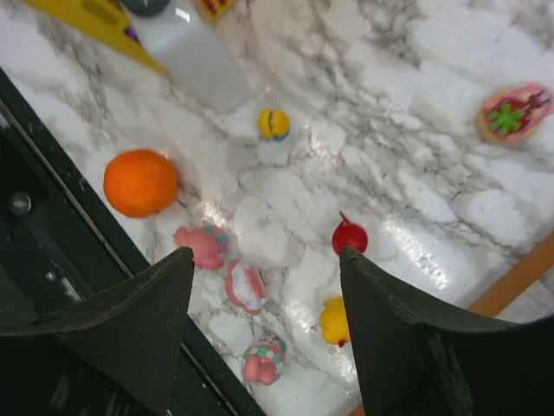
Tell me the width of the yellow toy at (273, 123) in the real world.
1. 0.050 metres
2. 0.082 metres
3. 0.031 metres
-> 3
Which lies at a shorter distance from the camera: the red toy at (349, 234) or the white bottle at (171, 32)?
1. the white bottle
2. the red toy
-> 1
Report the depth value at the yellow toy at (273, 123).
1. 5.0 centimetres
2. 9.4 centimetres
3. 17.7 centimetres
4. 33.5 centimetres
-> 4
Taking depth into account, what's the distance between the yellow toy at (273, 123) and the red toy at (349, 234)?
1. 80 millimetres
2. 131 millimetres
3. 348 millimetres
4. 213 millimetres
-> 2
